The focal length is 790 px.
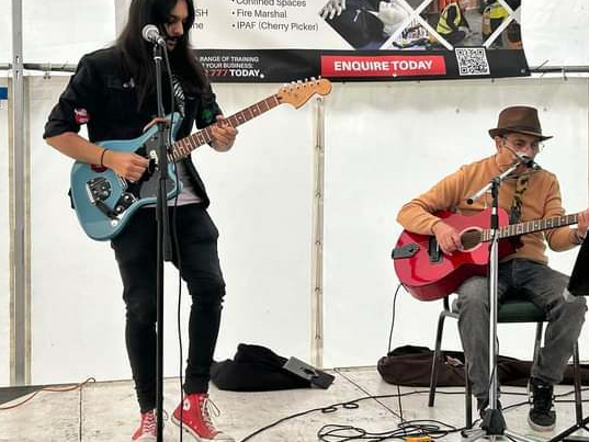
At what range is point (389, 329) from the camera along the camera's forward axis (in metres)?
4.32

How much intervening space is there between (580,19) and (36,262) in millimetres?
3286

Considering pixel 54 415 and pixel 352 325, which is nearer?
pixel 54 415

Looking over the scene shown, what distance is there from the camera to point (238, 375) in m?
3.81

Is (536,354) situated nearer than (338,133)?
Yes

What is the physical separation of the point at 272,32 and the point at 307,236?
3.60 ft

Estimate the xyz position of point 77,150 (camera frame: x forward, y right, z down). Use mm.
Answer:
(2955, -817, -264)

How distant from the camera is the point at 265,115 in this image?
4.19 meters

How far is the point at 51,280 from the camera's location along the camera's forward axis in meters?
4.05

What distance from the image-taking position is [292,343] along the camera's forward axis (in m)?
4.25

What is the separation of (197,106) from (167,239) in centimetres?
89

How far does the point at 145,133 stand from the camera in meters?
2.94

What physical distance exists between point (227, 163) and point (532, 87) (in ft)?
5.76

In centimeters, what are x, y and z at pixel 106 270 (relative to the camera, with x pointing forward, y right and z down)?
(411, -98, 26)

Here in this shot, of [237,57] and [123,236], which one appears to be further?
[237,57]

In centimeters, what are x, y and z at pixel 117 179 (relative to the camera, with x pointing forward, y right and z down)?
(299, -67, -16)

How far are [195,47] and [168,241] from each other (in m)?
1.98

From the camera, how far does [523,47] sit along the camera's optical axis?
4378 millimetres

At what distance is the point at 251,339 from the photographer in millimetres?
4212

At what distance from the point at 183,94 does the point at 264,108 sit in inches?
13.4

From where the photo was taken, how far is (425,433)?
297 cm
